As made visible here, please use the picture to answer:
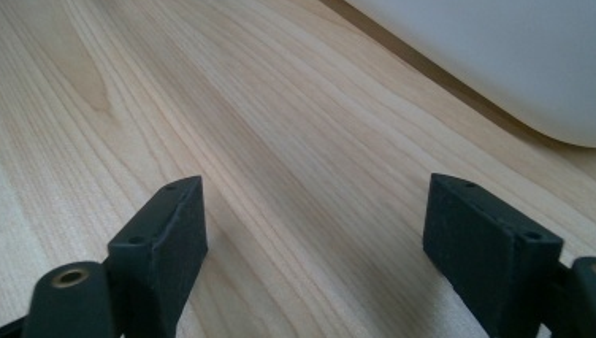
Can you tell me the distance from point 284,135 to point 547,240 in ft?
0.28

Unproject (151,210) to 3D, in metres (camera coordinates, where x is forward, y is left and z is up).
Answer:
(0.070, 0.030, -0.009)

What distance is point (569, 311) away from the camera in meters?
0.06

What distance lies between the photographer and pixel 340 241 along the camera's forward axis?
0.347 feet

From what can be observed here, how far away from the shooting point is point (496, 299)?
6.8 cm

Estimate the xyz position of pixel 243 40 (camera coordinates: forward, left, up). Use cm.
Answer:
(15.2, 2.4, 5.7)

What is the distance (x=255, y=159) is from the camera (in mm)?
120

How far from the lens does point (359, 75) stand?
5.60 inches

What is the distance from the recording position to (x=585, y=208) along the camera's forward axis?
0.11 meters

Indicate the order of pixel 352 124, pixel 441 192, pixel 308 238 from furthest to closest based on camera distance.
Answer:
pixel 352 124
pixel 308 238
pixel 441 192

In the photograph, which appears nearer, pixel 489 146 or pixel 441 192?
pixel 441 192

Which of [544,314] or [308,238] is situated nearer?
[544,314]

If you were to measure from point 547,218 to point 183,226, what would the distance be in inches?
4.38

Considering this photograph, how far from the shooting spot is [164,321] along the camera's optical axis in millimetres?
61

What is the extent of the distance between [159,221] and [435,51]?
0.376 feet

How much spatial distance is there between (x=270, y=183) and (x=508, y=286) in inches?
2.84

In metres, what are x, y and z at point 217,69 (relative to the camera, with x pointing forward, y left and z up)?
(0.143, 0.033, 0.042)

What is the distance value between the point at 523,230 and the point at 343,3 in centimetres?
13.8

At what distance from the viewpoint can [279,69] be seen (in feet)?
0.47

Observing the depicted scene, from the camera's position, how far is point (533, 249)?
6.3 centimetres

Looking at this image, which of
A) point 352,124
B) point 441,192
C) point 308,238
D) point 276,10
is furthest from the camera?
point 276,10

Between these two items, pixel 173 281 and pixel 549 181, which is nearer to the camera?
pixel 173 281

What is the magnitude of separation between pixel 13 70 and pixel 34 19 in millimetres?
34
